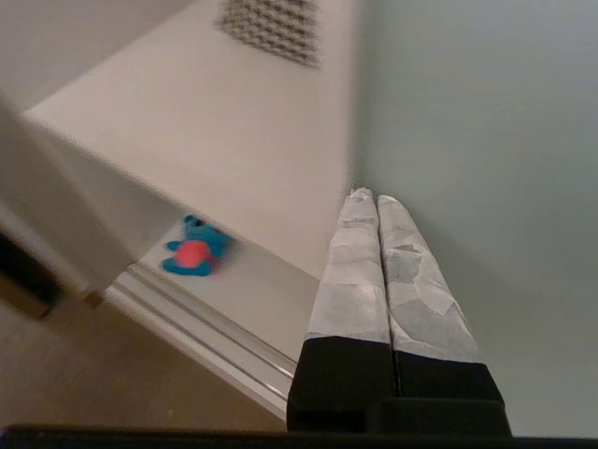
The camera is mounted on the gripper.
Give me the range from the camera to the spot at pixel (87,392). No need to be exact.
92 centimetres

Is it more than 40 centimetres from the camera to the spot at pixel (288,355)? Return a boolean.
true

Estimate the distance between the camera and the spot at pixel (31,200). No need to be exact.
73 centimetres

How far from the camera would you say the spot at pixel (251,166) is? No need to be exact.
55 centimetres

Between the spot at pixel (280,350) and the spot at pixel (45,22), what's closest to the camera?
the spot at pixel (45,22)

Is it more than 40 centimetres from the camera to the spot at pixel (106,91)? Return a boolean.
true

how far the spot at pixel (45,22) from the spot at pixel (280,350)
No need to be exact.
69 centimetres

